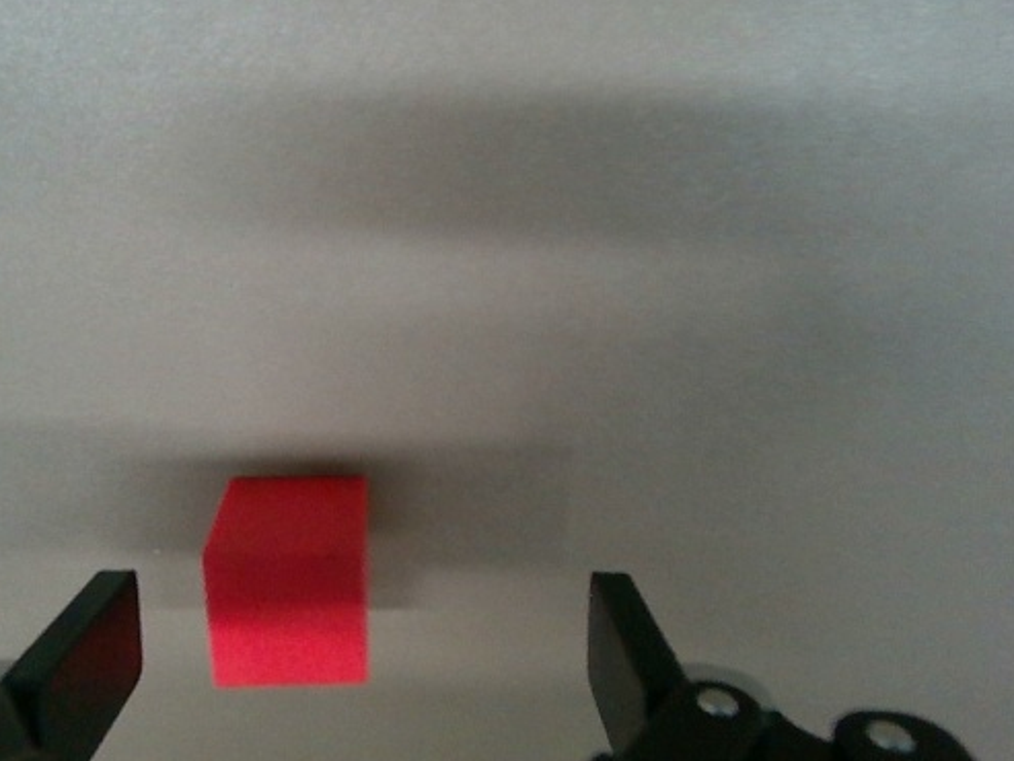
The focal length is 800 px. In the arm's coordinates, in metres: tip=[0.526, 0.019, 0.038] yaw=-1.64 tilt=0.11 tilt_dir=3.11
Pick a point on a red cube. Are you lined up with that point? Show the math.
Red cube: pixel (288, 541)
Going straight down, the gripper lands at: (365, 624)
Offset right in the picture ≈ -0.016 m
Offset up in the picture ≈ 0.017 m
Picture right, in the arm's axes = (cos(yaw), sin(yaw)) = (cos(-1.64), sin(-1.64)) = (-0.069, -0.998)
Picture up, in the arm's axes = (-sin(yaw), cos(yaw)) = (0.998, -0.069)
Move = offset right × picture right + offset up × picture up = -0.016 × (-0.069, -0.998) + 0.017 × (0.998, -0.069) = (0.018, 0.015) m
Target = tip + move = (0.526, 0.019) + (0.018, 0.015) = (0.544, 0.034) m
Length of the move = √(0.018² + 0.015²) = 0.023 m
Lined up (within 0.02 m)? 0.023 ≥ 0.02, so no
